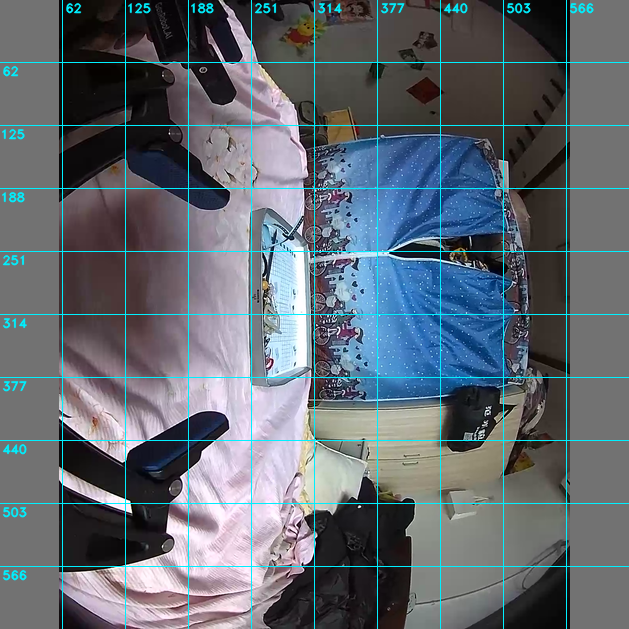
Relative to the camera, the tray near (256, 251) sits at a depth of 45cm.
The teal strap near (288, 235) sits 60cm from the camera.
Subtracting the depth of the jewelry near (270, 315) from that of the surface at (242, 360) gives -7cm.
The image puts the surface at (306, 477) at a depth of 72cm.
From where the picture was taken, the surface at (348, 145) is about 123cm away.
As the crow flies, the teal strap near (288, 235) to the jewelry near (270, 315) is 24cm.
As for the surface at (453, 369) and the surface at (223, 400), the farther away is the surface at (453, 369).
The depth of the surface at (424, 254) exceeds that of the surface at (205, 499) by 90cm.
